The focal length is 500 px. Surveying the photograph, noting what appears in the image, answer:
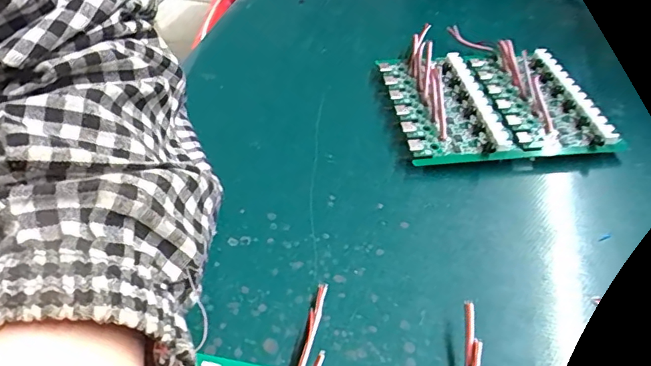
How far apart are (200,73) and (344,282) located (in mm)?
183

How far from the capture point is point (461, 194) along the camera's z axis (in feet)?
0.86

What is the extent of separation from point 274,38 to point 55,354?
297mm

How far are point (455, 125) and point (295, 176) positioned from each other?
0.10 meters

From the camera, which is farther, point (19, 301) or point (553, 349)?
point (553, 349)

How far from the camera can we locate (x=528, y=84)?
31.3cm

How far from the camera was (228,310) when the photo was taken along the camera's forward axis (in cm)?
21.3

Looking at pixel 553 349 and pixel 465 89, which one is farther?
pixel 465 89

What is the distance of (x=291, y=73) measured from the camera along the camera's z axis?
1.146 feet

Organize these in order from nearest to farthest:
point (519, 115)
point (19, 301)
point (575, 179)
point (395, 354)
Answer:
1. point (19, 301)
2. point (395, 354)
3. point (575, 179)
4. point (519, 115)

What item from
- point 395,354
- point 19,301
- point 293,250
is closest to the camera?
point 19,301

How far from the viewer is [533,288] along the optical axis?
0.22m

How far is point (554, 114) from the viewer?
294 mm

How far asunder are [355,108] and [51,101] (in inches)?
6.90

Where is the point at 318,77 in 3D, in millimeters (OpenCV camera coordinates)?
(-5, -73, 344)

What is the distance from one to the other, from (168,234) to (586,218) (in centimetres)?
19.9

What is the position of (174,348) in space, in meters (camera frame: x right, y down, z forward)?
(-0.048, 0.053, 0.158)

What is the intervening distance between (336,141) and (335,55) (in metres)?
0.10

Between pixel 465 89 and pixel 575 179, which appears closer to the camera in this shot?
pixel 575 179

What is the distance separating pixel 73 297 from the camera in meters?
0.14

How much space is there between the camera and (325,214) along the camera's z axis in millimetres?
254

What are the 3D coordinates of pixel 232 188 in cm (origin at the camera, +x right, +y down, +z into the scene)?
(-4.9, 0.3, 26.4)

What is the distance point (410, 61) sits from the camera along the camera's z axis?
32.6 cm
